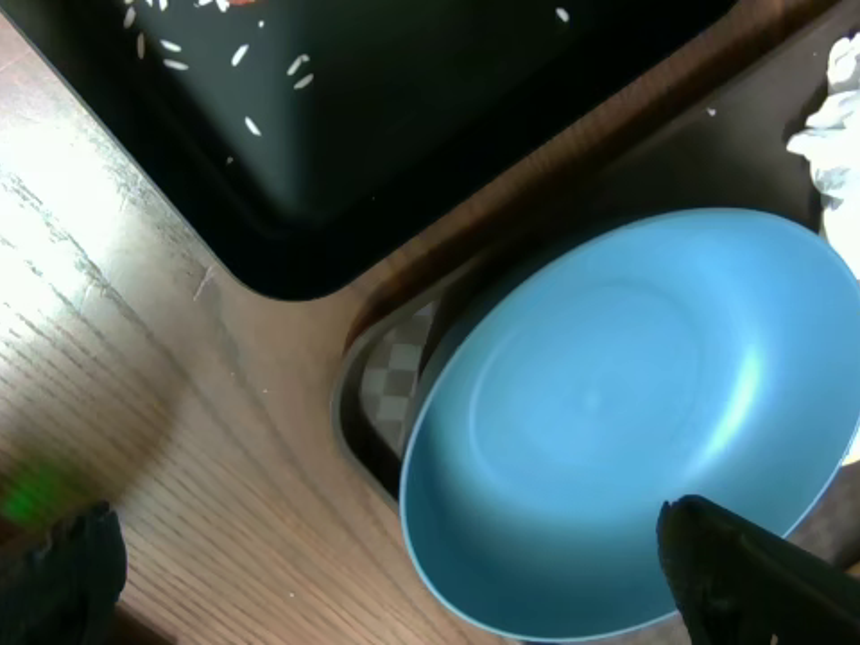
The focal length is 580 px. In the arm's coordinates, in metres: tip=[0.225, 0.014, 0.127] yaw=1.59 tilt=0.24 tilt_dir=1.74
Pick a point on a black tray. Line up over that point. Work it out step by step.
Black tray: pixel (457, 79)
Spot straight below the gripper: (309, 301)
Error right in the image ≈ 0.058 m
Error up in the image ≈ 0.064 m
Image right, in the arm's axes = (cos(yaw), sin(yaw)) = (cos(1.59), sin(1.59)) = (-0.019, 1.000)
Image up, in the arm's axes = (-sin(yaw), cos(yaw)) = (-1.000, -0.019)
Move = error right × image right + error up × image up = 0.058 × (-0.019, 1.000) + 0.064 × (-1.000, -0.019) = (-0.065, 0.057) m
Target = tip + move = (0.225, 0.014) + (-0.065, 0.057) = (0.160, 0.071) m
Length of the move = √((-0.065)² + 0.057²) = 0.086 m
Lined up before moving (within 0.02 m)? 0.086 ≥ 0.02, so no
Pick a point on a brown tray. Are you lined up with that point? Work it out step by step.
Brown tray: pixel (712, 162)
Spot straight below the gripper: (309, 301)
Error right in the image ≈ 0.169 m
Error up in the image ≈ 0.035 m
Image right, in the arm's axes = (cos(yaw), sin(yaw)) = (cos(1.59), sin(1.59)) = (-0.019, 1.000)
Image up, in the arm's axes = (-sin(yaw), cos(yaw)) = (-1.000, -0.019)
Move = error right × image right + error up × image up = 0.169 × (-0.019, 1.000) + 0.035 × (-1.000, -0.019) = (-0.038, 0.168) m
Target = tip + move = (0.225, 0.014) + (-0.038, 0.168) = (0.187, 0.182) m
Length of the move = √((-0.038)² + 0.168²) = 0.172 m
Lined up (within 0.02 m)? 0.172 ≥ 0.02, so no
